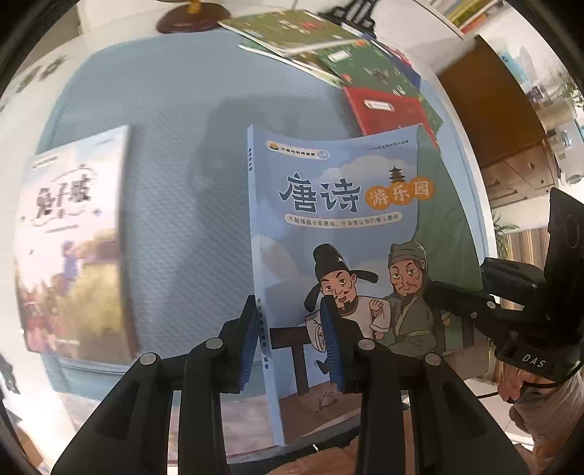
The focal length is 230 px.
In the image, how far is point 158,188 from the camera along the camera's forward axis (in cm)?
18.0

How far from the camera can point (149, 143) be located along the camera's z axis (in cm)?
18.0

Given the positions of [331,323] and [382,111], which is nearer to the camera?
[331,323]

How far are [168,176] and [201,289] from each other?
4.30 inches

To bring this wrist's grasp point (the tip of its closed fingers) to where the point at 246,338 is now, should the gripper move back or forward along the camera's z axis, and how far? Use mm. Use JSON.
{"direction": "back", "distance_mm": 46}

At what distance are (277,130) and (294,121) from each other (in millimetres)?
27

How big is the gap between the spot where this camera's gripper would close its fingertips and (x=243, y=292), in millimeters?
76

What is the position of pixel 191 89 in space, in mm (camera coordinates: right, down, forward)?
(-114, -178, 199)

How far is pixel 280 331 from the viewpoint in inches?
4.50

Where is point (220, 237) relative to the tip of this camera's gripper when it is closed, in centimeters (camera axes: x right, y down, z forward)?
(-6.1, -4.0, 6.3)

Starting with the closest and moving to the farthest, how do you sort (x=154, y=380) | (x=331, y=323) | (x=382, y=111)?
(x=154, y=380) < (x=331, y=323) < (x=382, y=111)

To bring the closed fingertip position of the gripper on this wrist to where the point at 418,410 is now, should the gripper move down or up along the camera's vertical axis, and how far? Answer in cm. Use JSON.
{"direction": "down", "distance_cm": 2.0}

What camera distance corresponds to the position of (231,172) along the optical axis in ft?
0.67

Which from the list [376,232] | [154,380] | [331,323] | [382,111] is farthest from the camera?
[382,111]

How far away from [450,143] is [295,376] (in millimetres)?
477

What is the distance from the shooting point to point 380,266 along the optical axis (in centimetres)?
13.6

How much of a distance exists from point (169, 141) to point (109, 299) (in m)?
0.16

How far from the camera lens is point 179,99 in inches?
7.59

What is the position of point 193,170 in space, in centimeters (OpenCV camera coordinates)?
(-9.1, -6.9, 19.2)

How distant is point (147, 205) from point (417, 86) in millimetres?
524

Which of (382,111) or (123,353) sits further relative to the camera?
(382,111)

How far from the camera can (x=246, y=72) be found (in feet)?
0.73

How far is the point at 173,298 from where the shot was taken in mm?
175

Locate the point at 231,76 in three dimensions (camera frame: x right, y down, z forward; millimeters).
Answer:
(-71, -207, 216)

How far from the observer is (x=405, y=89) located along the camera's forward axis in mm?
286

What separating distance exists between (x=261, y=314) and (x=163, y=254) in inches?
4.69
